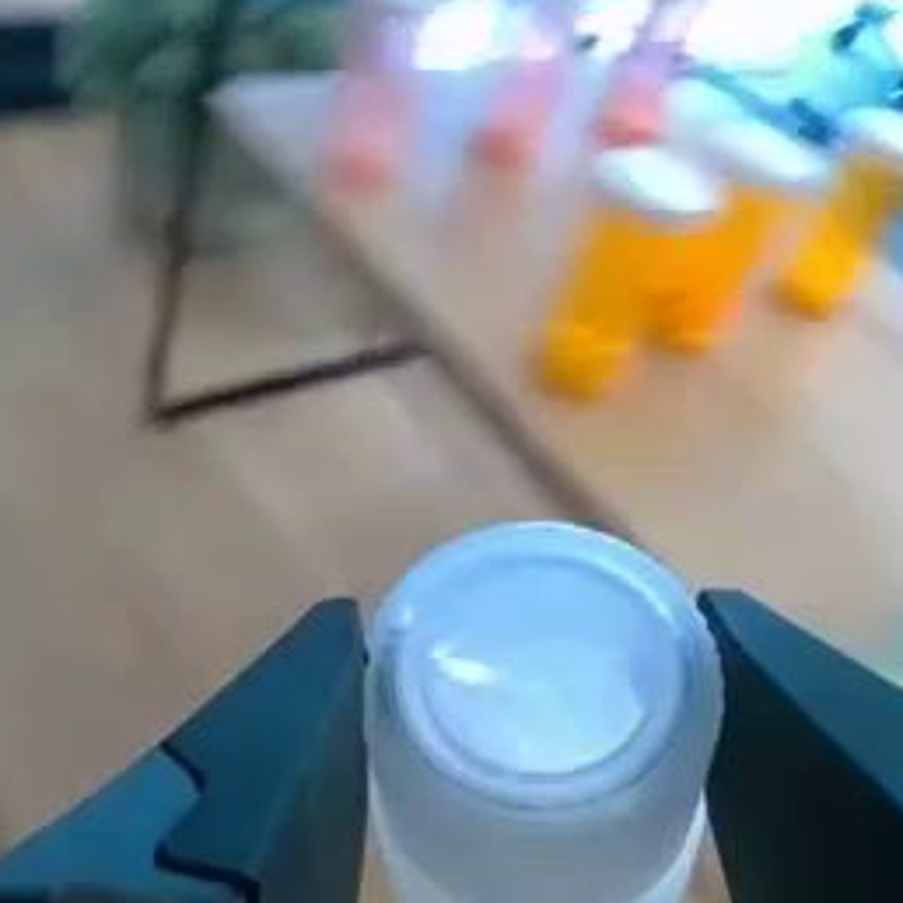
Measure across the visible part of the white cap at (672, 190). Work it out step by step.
Physical span: about 3.0 cm
Opposite edges: (599, 154), (715, 212)
Apparent span = sqrt((715 - 599)^2 + (212 - 154)^2) = 130 px
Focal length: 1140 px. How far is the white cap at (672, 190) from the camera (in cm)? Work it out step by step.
Distance from the camera = focal length * physical span / apparent span = 1140 * 3.0 / 130 = 26.3 cm
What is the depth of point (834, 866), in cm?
7.2
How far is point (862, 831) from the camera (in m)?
0.069
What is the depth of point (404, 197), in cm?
34.6
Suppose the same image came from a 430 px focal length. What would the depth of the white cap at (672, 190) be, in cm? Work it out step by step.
Distance from the camera = focal length * physical span / apparent span = 430 * 3.0 / 130 = 9.9 cm
